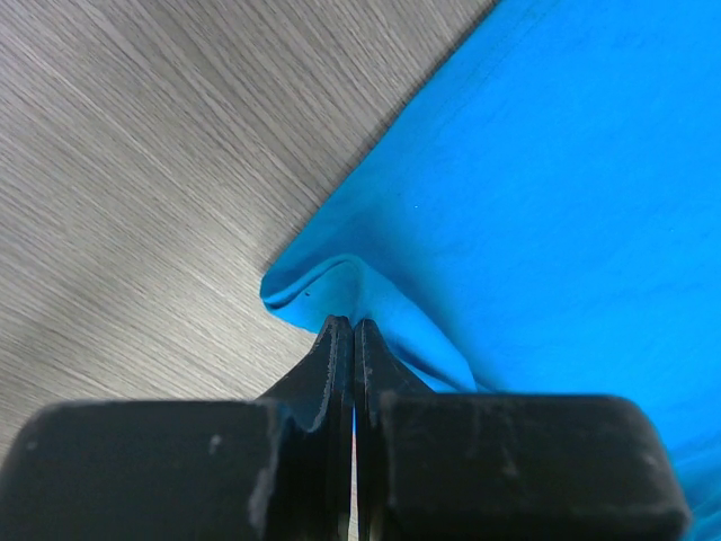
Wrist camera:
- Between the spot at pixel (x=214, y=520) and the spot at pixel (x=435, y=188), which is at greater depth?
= spot at pixel (x=435, y=188)
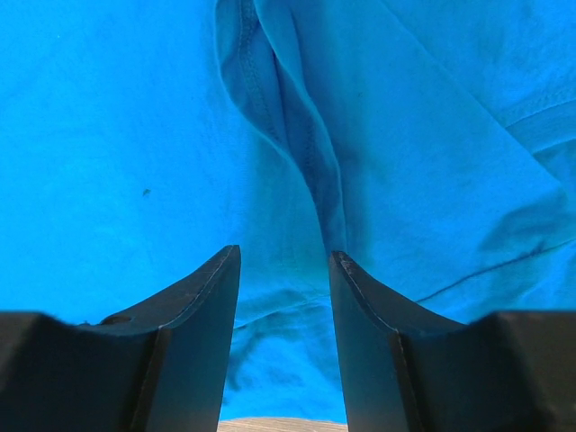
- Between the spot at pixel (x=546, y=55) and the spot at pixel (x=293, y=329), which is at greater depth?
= spot at pixel (x=293, y=329)
